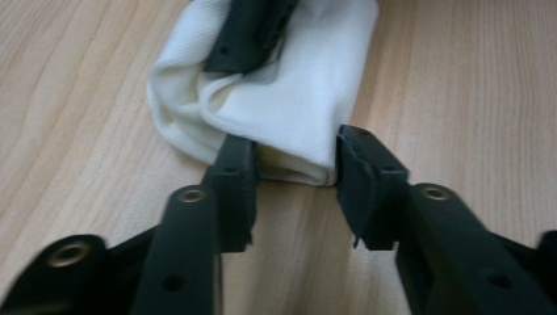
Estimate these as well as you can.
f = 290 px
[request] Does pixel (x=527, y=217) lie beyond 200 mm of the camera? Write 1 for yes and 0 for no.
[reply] 0
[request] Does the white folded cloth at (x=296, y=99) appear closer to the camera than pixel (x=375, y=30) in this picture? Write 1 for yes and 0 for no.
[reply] 1
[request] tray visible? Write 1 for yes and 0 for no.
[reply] 0
